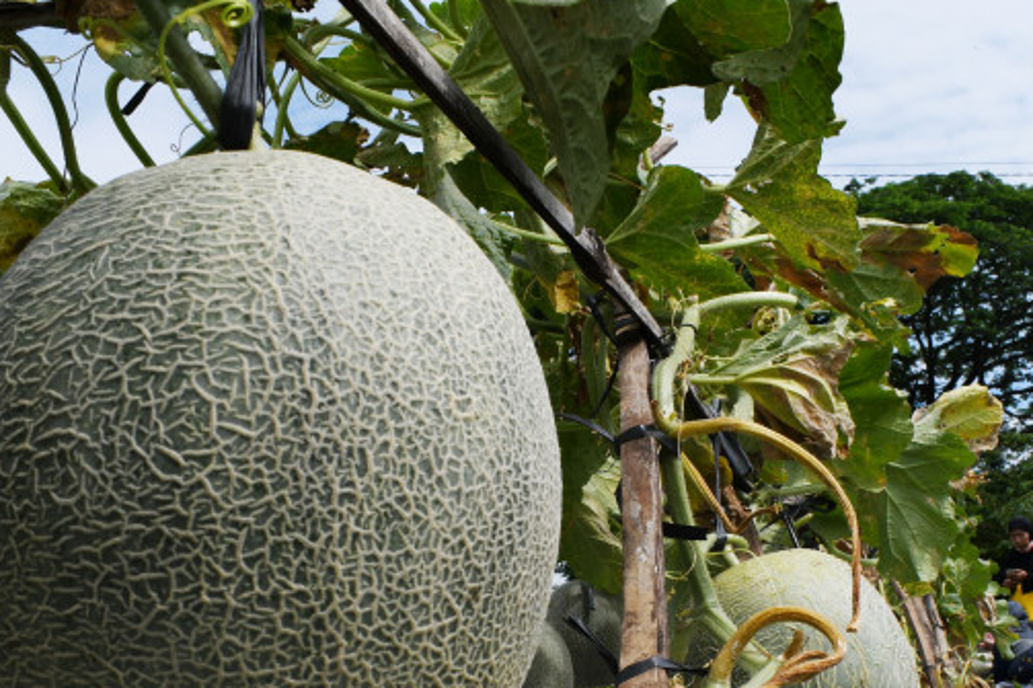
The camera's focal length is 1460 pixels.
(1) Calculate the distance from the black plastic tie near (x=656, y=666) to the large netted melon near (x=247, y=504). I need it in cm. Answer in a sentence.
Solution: The black plastic tie near (x=656, y=666) and the large netted melon near (x=247, y=504) sit about 15.8cm from each other.
